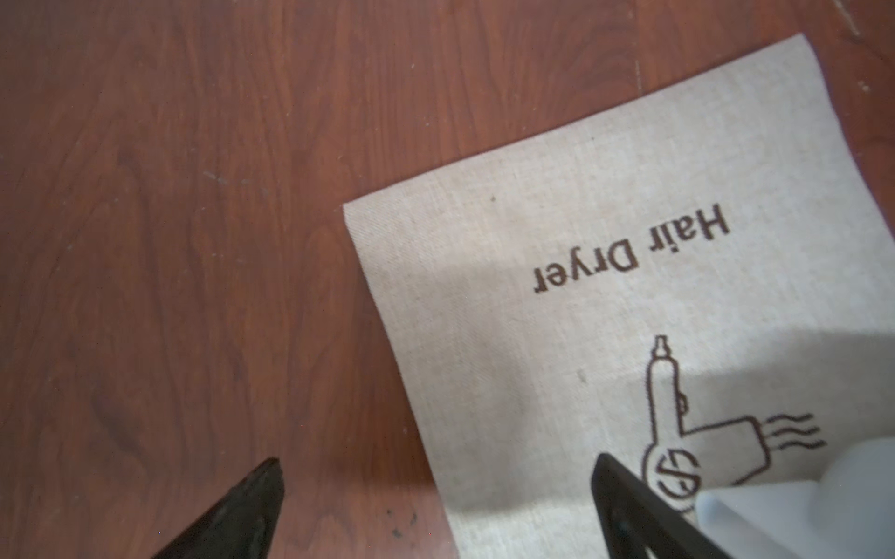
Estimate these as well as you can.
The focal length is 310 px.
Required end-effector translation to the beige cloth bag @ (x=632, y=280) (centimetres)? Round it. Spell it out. eight centimetres right, three centimetres up, six centimetres forward
